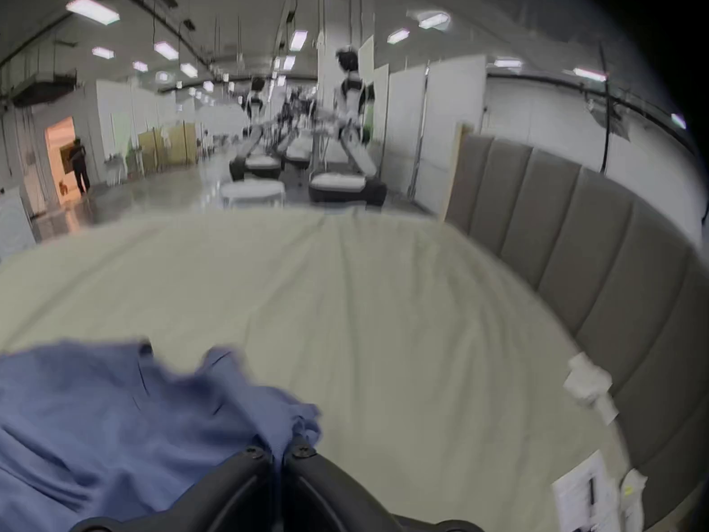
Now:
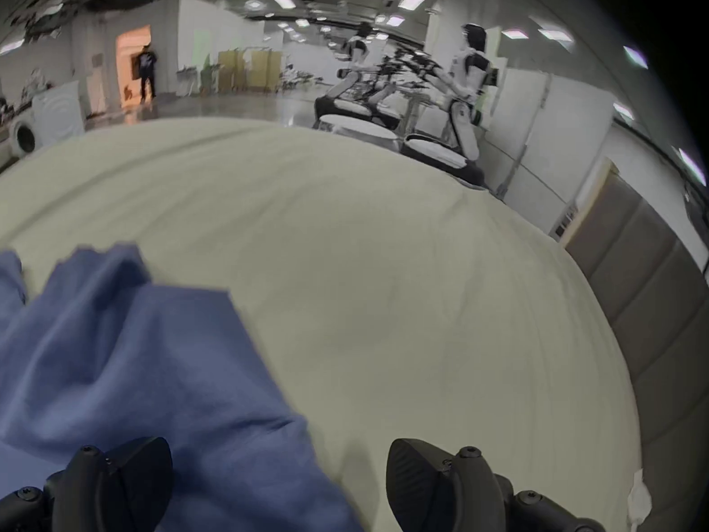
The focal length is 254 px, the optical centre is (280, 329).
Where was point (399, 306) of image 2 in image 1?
[225, 312]
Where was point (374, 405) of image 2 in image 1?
[203, 352]
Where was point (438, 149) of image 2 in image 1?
[338, 179]
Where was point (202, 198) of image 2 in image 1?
[132, 287]
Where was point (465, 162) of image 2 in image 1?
[365, 181]
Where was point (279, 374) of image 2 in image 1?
[164, 350]
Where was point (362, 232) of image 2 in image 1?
[214, 282]
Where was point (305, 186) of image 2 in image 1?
[187, 264]
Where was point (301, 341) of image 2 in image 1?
[174, 337]
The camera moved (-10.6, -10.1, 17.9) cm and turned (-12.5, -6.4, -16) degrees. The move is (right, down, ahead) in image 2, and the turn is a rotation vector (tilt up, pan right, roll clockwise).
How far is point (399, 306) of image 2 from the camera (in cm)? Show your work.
Match in image 1: (225, 312)
Lens distortion: too large to triangulate
Depth ≈ 17.1 cm
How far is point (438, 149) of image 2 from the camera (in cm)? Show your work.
Match in image 1: (338, 179)
Lens distortion: too large to triangulate
Depth ≈ 136.2 cm
